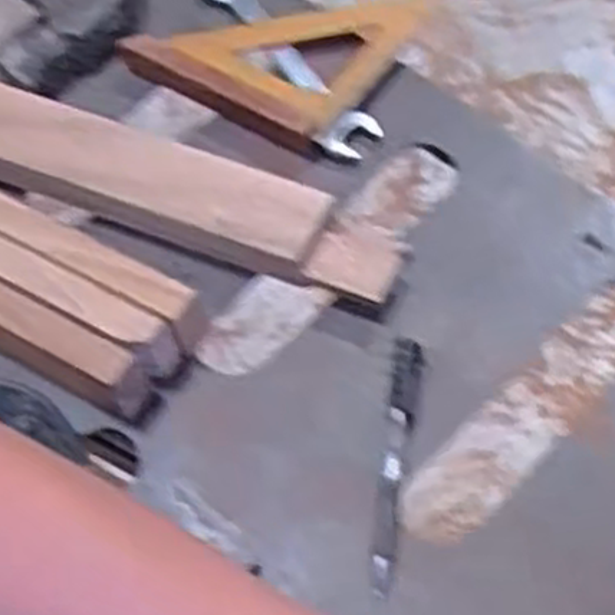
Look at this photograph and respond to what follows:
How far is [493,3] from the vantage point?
1.811 metres

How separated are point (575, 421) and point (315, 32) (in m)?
0.294

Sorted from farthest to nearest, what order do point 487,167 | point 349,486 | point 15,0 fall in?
1. point 15,0
2. point 487,167
3. point 349,486

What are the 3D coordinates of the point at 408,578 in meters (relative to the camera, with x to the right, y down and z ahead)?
(0.048, 0.130, 0.499)

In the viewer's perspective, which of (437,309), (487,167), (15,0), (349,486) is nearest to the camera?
(349,486)

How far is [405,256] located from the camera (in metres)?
0.588

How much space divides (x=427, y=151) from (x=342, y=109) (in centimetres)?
5.5

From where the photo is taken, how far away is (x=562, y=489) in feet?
1.707

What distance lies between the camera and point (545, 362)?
564 millimetres

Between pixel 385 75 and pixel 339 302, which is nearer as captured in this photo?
pixel 339 302

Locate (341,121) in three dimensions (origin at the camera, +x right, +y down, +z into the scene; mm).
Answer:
(21, -106, 639)

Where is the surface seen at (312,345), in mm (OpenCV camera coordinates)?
(3, 21, 576)

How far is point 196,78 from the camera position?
658 mm

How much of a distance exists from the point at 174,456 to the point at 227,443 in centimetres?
2.8

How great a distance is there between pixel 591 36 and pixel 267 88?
4.123 ft

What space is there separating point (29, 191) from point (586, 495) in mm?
353

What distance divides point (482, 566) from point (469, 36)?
1.414 m

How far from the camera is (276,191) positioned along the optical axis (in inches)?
23.45

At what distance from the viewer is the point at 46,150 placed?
0.619 m

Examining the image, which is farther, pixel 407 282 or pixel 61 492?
pixel 407 282

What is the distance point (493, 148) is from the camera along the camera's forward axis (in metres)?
0.650

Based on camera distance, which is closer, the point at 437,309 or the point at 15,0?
the point at 437,309

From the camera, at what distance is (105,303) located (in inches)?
21.95
